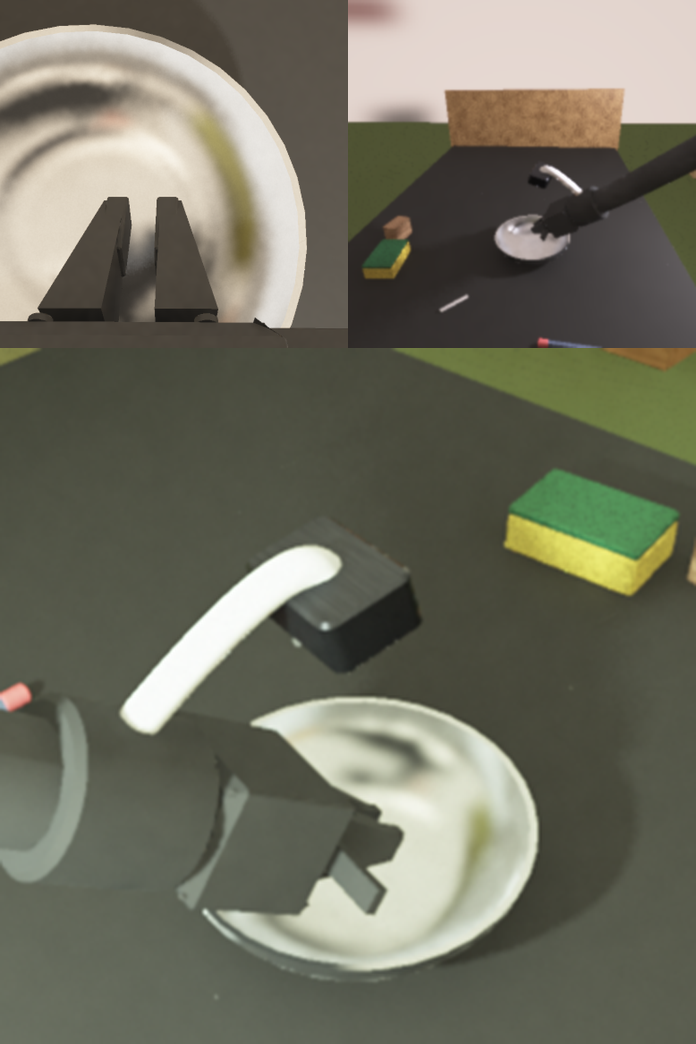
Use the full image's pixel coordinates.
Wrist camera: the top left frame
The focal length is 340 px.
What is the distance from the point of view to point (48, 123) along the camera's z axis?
158 mm

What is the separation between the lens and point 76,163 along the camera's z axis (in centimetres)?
16.3

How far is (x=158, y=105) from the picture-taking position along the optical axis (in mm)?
161

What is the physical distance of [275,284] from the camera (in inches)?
5.21

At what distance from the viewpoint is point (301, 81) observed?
19.4 cm

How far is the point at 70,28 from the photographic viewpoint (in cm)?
13.7

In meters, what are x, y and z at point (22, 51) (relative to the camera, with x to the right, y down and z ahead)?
(-0.061, -0.049, 0.137)

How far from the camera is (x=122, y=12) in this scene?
0.624ft

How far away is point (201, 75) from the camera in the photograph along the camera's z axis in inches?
5.72

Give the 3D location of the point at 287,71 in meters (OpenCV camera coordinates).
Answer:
(0.065, -0.058, 0.194)

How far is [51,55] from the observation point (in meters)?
0.143

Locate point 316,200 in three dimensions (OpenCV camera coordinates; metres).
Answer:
(0.075, 0.014, 0.178)
